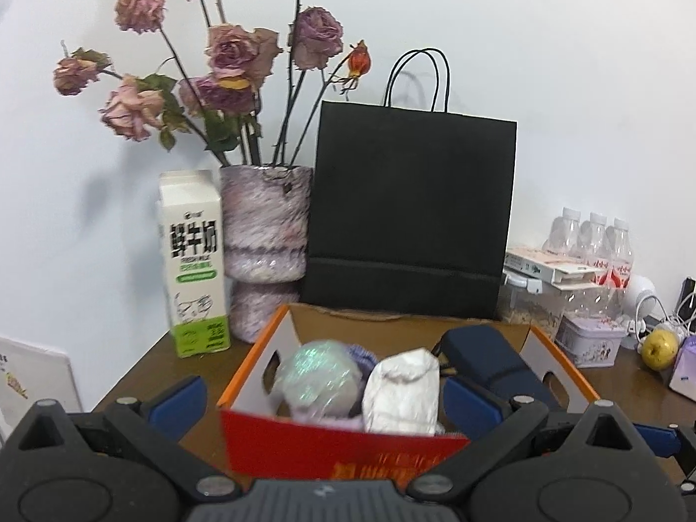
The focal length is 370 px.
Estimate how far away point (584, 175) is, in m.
0.50
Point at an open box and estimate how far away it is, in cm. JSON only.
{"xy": [248, 362], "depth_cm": 31.4}
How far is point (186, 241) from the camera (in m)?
0.41
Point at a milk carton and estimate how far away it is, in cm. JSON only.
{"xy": [193, 264], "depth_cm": 42.4}
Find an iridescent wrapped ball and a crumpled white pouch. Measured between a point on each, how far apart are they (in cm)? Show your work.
Iridescent wrapped ball: at (320, 373), depth ≈ 26.9 cm
Crumpled white pouch: at (402, 393), depth ≈ 29.0 cm
Difference in the image plane ≈ 7.1 cm
Depth difference = 29.0 − 26.9 = 2.1 cm
Total distance = √(difference in the image plane² + depth difference²) = √(7.1² + 2.1²) = 7.4 cm
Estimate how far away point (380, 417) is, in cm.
26.8
